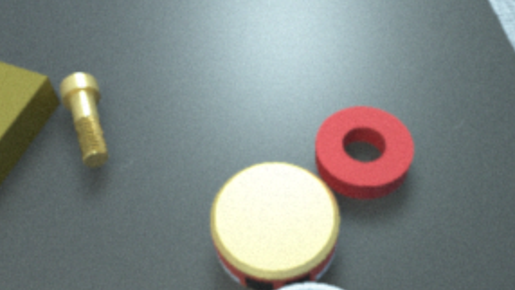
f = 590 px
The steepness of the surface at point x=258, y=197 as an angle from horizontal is 0 degrees.
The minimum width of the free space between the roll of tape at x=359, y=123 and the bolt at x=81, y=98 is 6 inches.
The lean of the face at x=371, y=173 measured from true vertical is 90 degrees.
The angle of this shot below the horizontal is 56 degrees.
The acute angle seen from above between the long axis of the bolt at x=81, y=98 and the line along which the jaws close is 71 degrees.
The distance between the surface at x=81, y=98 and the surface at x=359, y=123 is 9 inches.
